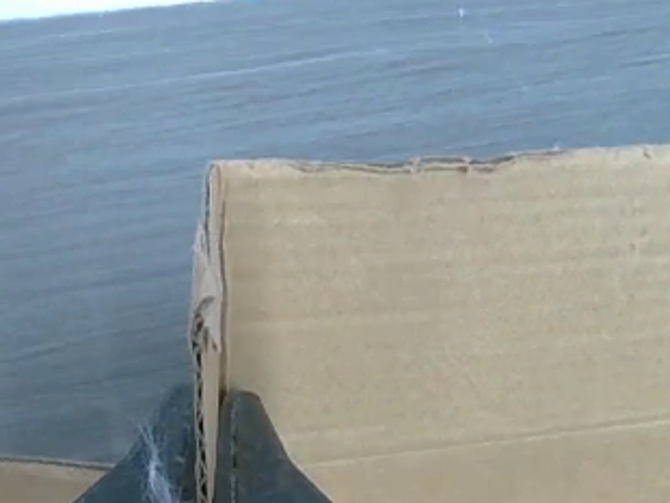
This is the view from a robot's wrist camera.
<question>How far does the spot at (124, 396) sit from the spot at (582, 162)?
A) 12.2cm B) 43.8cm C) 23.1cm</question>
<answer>C)</answer>
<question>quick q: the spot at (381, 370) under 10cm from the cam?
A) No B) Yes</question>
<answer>A)</answer>
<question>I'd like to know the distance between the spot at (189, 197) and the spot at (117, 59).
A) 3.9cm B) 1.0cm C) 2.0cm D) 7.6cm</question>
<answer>D)</answer>
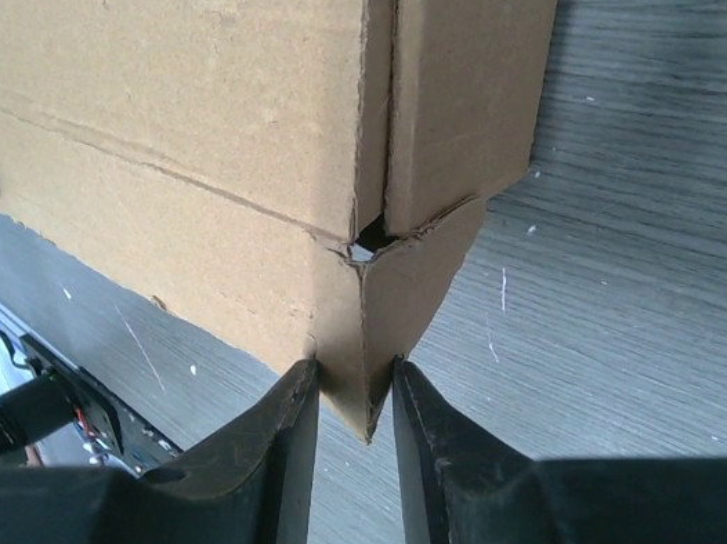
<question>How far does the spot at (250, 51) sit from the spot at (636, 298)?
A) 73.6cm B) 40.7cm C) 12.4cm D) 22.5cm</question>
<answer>C)</answer>
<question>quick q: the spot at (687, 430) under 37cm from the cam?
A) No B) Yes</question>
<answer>B)</answer>
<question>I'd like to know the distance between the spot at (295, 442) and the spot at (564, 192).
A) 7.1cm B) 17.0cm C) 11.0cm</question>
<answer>C)</answer>
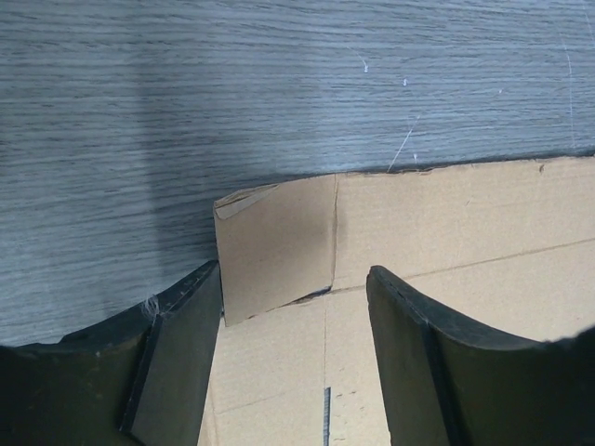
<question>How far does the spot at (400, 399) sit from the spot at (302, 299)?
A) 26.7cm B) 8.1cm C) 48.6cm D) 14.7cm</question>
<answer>B)</answer>
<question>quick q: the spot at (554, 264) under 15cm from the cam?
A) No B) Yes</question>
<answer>A)</answer>
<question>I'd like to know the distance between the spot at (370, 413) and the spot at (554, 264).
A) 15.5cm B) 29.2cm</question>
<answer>A)</answer>
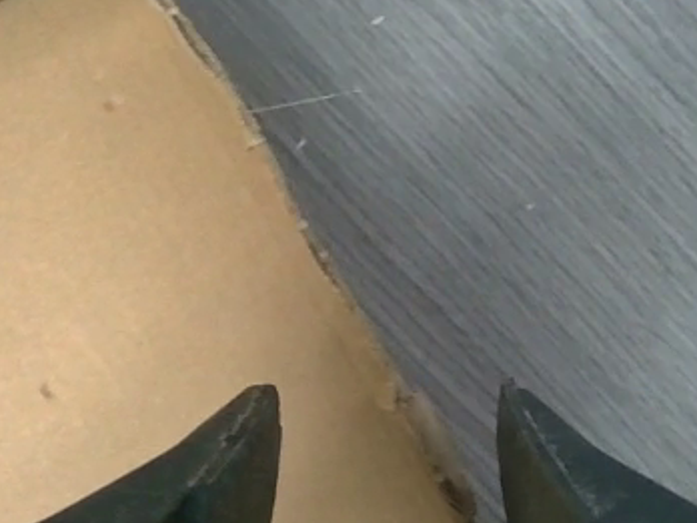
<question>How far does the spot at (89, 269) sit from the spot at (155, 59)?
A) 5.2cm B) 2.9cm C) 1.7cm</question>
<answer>A)</answer>
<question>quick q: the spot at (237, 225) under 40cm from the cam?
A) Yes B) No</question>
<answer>A)</answer>
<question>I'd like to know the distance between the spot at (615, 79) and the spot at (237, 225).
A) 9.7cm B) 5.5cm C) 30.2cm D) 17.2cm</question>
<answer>A)</answer>
